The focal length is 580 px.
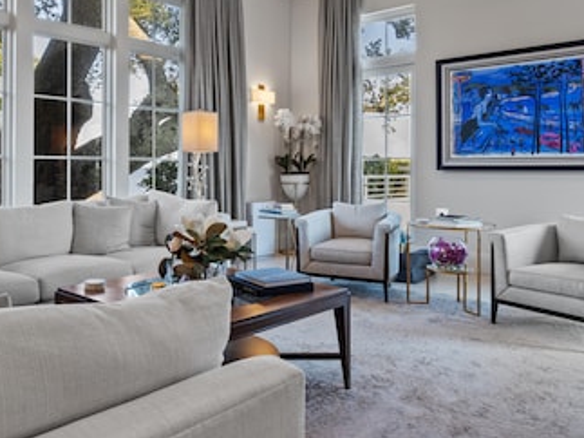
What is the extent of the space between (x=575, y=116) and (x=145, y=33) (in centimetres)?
402

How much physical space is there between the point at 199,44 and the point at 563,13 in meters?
3.39

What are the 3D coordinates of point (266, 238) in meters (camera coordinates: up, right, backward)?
(-0.20, -0.32, -6.78)

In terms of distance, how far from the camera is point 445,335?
386 cm

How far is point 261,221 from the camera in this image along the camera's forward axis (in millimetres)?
6586

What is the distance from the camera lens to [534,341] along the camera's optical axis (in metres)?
3.82

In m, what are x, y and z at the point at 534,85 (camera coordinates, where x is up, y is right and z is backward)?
(1.23, 2.17, -5.49)

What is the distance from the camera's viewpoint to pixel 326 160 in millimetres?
6863

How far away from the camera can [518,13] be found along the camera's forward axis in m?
5.56

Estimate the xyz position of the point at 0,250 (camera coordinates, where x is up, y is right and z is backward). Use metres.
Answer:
(-0.21, -1.92, -3.65)

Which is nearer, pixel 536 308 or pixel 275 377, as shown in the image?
pixel 275 377

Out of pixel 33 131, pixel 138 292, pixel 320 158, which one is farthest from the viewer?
pixel 320 158

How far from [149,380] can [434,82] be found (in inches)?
221

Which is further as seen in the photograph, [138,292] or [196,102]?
[196,102]

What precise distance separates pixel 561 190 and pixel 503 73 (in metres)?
1.19

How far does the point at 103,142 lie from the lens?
207 inches

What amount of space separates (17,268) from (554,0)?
502 cm

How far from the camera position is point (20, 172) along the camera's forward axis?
4.50 meters

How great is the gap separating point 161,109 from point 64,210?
2017 mm

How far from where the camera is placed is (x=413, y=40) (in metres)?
6.27

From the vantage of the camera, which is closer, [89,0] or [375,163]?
[89,0]

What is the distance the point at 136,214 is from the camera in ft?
14.9

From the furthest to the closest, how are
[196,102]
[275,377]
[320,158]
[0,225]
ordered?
1. [320,158]
2. [196,102]
3. [0,225]
4. [275,377]
